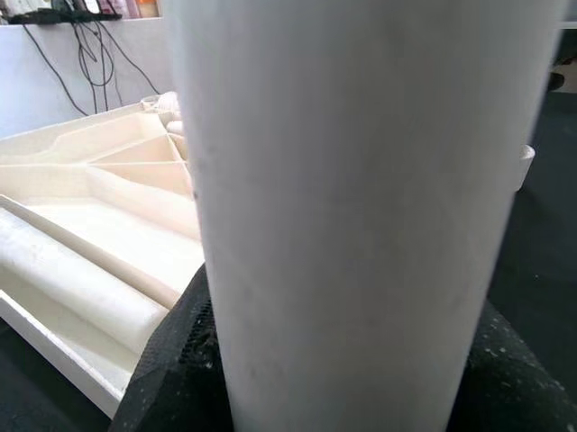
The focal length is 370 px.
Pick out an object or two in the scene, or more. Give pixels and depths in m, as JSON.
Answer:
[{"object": "leg", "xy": [361, 207], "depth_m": 0.049}]

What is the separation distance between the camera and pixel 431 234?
50mm

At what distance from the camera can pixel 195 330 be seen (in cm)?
6.1

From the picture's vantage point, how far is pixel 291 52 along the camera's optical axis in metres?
0.04

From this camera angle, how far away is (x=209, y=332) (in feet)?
0.20

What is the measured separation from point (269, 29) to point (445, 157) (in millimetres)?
27

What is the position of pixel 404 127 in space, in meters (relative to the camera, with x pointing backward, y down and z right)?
(-0.045, -0.010, 0.014)

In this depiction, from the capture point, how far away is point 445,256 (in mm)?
53

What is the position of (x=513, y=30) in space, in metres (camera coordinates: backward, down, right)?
(-0.043, -0.021, 0.026)

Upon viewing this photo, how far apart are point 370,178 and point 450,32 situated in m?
0.02

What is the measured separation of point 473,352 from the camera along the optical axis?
0.199ft

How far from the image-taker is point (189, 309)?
0.212 feet

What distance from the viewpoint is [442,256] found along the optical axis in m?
0.05
